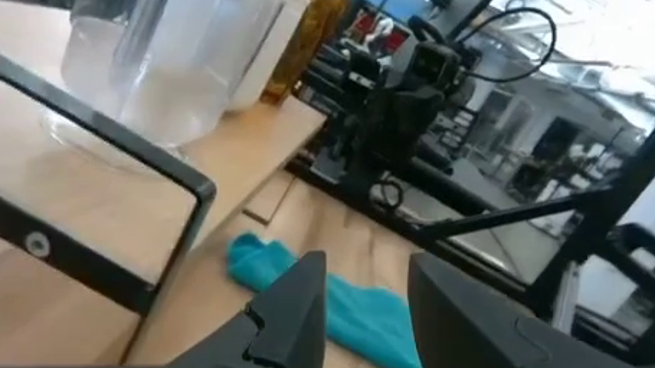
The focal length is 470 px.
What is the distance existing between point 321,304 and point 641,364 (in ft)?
3.122

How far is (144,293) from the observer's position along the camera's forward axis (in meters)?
0.146

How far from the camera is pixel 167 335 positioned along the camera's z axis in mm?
289

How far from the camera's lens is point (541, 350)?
0.062 meters

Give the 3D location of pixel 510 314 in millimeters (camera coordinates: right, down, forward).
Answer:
(29, 21, 73)

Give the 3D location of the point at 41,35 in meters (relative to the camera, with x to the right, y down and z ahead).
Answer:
(-0.166, -0.086, 0.268)

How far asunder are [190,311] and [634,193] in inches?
27.31

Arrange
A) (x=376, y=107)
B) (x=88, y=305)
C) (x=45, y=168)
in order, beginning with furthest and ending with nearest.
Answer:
(x=376, y=107), (x=88, y=305), (x=45, y=168)

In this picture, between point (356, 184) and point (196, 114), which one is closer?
point (196, 114)

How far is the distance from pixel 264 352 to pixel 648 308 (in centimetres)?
96.0

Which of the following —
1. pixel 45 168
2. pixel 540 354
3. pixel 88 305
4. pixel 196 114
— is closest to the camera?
pixel 540 354

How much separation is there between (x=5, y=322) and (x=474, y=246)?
73.5 centimetres

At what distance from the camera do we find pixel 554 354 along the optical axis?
60 mm

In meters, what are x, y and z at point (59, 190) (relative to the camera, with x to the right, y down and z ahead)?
(-0.091, 0.002, 0.157)

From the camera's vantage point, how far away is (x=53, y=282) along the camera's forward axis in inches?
10.80

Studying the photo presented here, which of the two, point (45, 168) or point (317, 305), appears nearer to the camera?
point (317, 305)

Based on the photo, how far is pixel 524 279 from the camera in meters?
0.794

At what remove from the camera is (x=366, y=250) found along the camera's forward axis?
653 millimetres

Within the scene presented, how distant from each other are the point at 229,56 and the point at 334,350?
0.278m

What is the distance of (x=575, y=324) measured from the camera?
0.756 metres

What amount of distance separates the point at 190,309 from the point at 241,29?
0.190 meters

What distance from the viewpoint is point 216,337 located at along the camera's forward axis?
0.066m

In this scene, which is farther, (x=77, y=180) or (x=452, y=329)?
(x=77, y=180)
